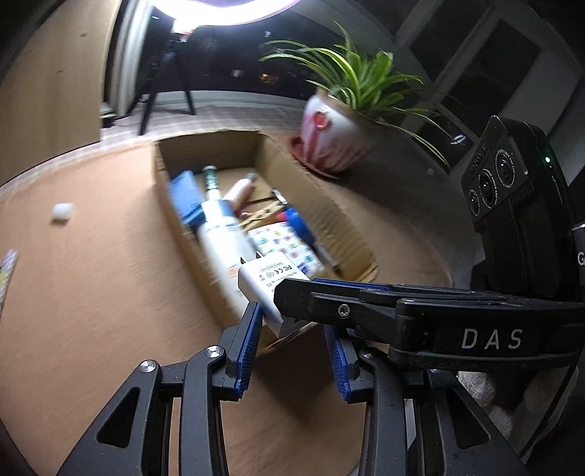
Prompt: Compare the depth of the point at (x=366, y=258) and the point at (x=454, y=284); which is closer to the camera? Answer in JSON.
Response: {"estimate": "point at (x=366, y=258)"}

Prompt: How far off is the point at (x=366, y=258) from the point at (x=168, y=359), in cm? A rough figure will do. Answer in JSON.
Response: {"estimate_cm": 23}

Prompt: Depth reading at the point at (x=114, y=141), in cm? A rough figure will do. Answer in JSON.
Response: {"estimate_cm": 26}

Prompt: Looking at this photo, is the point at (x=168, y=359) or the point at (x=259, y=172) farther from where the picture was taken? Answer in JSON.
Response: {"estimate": "point at (x=259, y=172)"}

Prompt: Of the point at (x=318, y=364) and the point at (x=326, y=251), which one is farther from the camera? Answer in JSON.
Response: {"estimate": "point at (x=326, y=251)"}

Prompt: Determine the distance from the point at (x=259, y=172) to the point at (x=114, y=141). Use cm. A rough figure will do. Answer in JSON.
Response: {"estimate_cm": 27}

